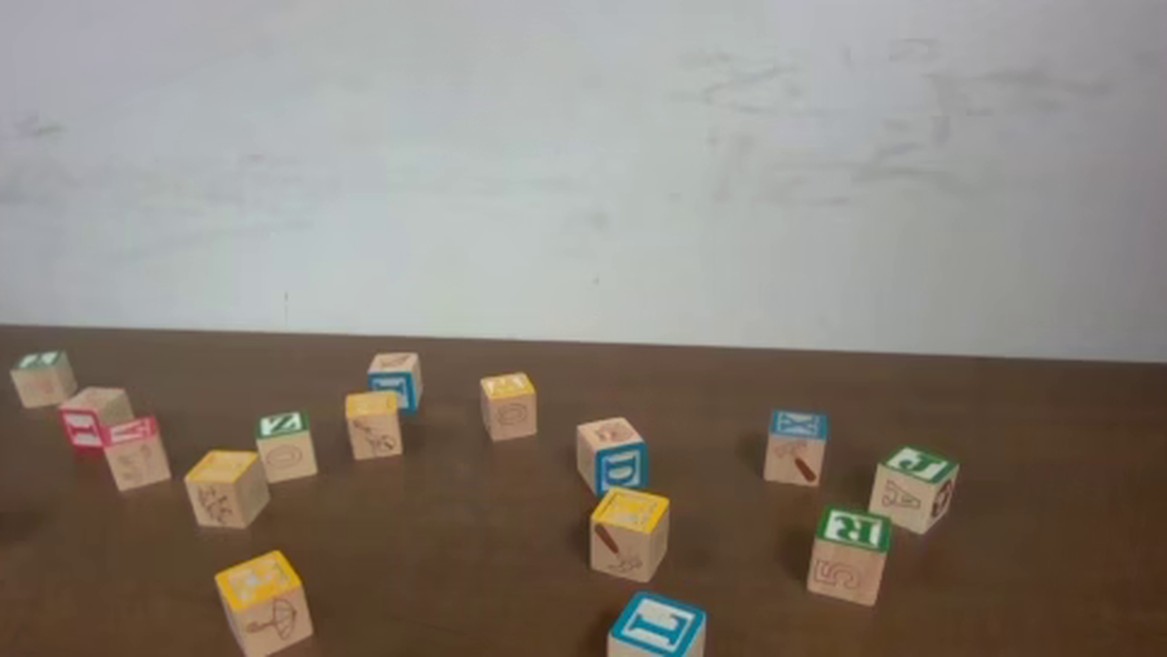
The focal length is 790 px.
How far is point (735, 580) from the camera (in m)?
0.385
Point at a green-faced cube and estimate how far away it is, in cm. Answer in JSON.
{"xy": [914, 474], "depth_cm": 40.9}
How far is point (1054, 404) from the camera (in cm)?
52.9
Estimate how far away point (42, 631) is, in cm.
37.1
